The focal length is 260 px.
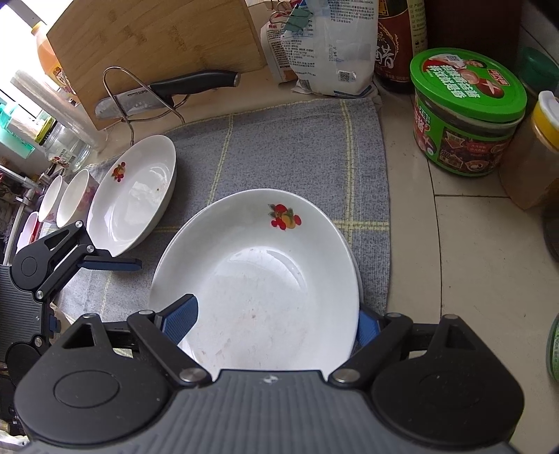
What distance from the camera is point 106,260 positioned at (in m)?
0.189

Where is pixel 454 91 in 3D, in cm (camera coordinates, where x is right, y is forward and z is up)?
(12.6, 12.5, 10.1)

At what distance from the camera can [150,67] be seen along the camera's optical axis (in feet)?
0.838

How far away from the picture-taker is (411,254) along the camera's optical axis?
0.177 metres

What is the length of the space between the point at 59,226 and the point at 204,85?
0.337m

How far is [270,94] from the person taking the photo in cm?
29.7

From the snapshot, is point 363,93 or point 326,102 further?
point 326,102

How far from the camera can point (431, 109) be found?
0.474ft

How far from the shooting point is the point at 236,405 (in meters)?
0.047

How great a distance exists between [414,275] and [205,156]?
253mm

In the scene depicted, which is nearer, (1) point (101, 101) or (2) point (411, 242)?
(2) point (411, 242)

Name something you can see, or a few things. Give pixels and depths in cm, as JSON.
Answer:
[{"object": "top plate", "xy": [258, 279], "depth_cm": 18.3}, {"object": "counter", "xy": [471, 262], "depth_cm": 15.6}, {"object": "grey cloth", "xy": [279, 147], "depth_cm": 25.8}]

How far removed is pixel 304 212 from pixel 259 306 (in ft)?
0.232

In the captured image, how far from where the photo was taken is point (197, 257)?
19.3 cm

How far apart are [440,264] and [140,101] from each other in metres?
0.390

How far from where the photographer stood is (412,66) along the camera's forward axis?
14.7 cm

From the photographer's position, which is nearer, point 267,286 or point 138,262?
point 267,286

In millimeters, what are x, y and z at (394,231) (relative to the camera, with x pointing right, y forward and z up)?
(97, 188, 6)
